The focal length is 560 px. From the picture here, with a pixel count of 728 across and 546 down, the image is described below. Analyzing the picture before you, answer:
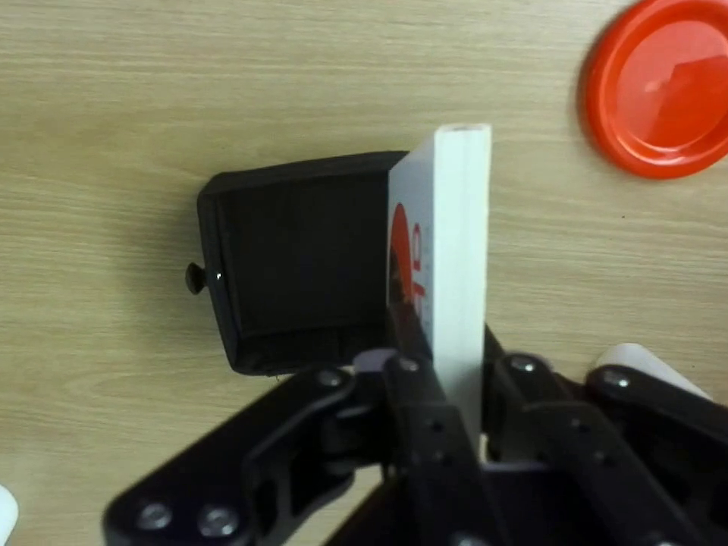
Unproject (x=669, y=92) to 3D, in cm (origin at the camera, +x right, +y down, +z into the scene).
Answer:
(22.7, -13.4, 42.7)

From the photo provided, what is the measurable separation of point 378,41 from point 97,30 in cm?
19.1

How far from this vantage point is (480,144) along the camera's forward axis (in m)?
0.132

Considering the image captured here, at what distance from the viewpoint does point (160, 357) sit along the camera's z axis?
451 mm

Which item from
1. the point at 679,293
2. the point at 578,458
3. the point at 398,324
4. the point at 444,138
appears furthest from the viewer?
the point at 679,293

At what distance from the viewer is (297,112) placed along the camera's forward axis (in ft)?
1.318

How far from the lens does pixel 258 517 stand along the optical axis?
92mm

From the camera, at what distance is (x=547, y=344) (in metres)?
0.490

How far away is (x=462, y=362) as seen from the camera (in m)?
0.141

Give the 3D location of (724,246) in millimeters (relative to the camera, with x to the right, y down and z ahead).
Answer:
(298, -22, 477)

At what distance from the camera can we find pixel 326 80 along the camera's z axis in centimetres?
39.7

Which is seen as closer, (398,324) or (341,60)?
(398,324)

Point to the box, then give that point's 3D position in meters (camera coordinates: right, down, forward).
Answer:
(305, 169), at (-0.038, -0.067, 0.357)

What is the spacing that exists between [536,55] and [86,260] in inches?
14.52

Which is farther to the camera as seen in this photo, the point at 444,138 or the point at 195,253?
the point at 195,253

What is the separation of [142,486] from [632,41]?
1.448 ft

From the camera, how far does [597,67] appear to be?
0.411m

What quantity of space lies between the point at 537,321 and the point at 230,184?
28.3 centimetres
